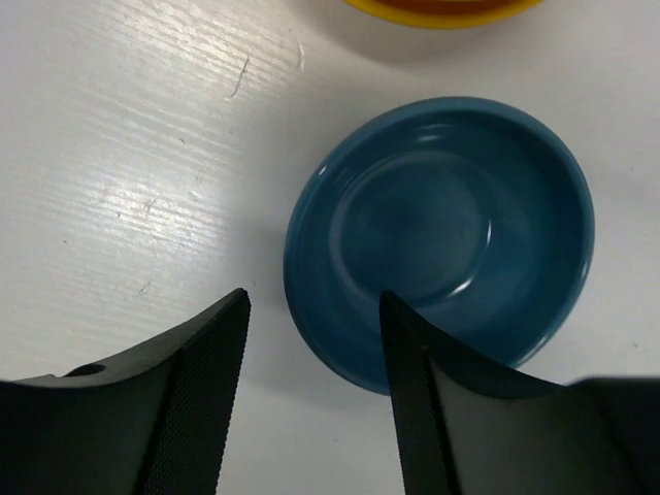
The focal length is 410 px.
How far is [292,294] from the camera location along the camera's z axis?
14.3 centimetres

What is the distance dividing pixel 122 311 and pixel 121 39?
113 mm

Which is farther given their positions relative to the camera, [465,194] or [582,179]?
[465,194]

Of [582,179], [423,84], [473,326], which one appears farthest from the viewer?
[473,326]

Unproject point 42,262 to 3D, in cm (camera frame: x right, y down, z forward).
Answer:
(-12.3, 0.5, 17.2)

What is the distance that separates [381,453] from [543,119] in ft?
0.629

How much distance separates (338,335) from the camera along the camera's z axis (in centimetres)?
16.8

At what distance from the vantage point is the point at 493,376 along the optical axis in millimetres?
72

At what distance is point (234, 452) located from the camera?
217mm

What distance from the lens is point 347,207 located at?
0.559 feet

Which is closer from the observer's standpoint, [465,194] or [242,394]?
[465,194]

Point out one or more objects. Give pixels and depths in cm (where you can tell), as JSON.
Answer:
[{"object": "teal bowl", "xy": [443, 227], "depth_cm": 17.9}, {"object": "orange-yellow bowl", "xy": [443, 7]}]

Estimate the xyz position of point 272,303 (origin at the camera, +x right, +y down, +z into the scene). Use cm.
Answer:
(-2.6, 2.5, 19.0)

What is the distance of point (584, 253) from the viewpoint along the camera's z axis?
15.2 centimetres

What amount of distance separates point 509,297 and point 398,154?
8.1cm

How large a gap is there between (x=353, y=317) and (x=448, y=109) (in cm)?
9.6

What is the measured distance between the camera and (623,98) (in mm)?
174

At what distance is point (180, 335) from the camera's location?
0.098 meters
